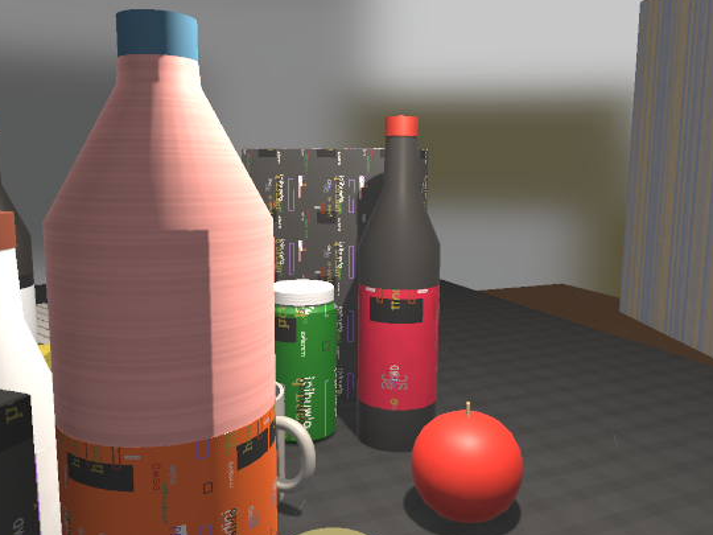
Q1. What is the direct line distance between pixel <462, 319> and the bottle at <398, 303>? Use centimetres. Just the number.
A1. 55.0

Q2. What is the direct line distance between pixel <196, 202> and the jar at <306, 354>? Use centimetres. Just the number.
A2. 35.5

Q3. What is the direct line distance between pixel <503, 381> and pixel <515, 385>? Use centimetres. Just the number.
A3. 1.8

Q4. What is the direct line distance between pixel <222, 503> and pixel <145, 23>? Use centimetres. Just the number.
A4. 18.2

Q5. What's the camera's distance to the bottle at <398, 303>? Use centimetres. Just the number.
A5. 54.1

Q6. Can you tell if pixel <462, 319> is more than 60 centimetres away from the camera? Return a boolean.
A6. true

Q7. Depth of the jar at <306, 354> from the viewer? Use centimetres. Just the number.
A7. 56.0

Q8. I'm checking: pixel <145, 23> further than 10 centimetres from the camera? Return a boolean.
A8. true

